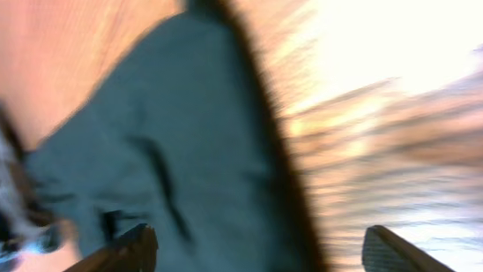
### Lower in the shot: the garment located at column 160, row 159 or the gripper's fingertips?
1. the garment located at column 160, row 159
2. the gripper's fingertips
2. the gripper's fingertips

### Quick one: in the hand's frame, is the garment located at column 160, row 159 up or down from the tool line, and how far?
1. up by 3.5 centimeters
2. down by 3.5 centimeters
2. down by 3.5 centimeters

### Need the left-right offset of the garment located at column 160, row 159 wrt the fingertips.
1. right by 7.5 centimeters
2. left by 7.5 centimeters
2. left by 7.5 centimeters

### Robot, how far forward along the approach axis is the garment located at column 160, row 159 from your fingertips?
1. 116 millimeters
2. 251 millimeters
1. 116 millimeters

